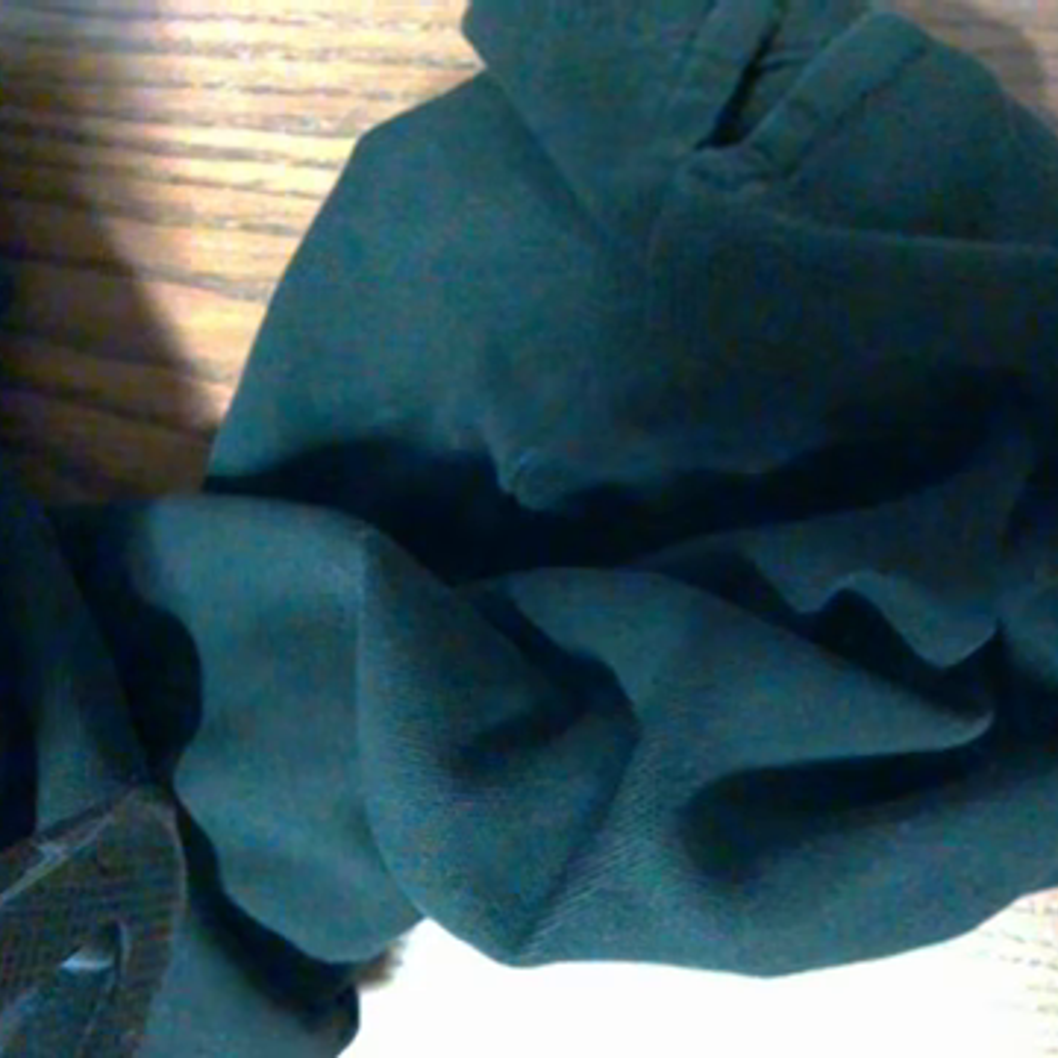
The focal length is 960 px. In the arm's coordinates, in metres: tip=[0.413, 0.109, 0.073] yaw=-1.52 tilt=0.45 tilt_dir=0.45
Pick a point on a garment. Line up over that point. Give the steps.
Garment: at (697, 612)
Spot straight below the gripper: (701, 777)
Offset right in the image ≈ -0.001 m
Offset up in the image ≈ 0.022 m
Image right, in the arm's axes = (cos(yaw), sin(yaw)) = (cos(-1.52), sin(-1.52)) = (0.051, -0.999)
Image up, in the arm's axes = (-sin(yaw), cos(yaw)) = (0.999, 0.051)
Move = offset right × image right + offset up × image up = -0.001 × (0.051, -0.999) + 0.022 × (0.999, 0.051) = (0.022, 0.002) m
New position = tip + move = (0.413, 0.109) + (0.022, 0.002) = (0.435, 0.111) m
Distance to move = √(0.022² + 0.002²) = 0.022 m
Lined up to begin with (within 0.02 m)? 0.022 ≥ 0.02, so no
